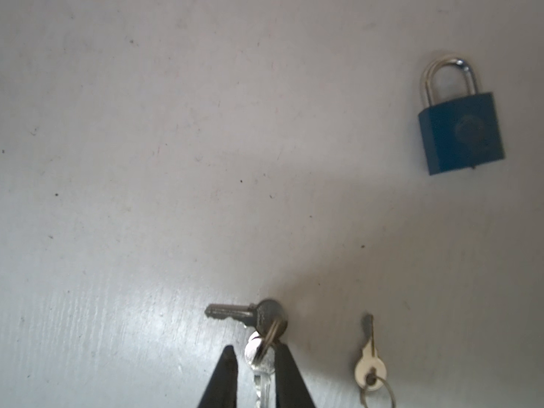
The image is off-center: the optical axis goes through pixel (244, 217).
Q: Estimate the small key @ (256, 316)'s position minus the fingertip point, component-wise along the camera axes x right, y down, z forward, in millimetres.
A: [1, -6, 23]
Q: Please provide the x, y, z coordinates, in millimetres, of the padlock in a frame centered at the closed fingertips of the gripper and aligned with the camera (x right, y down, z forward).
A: [78, -84, 0]
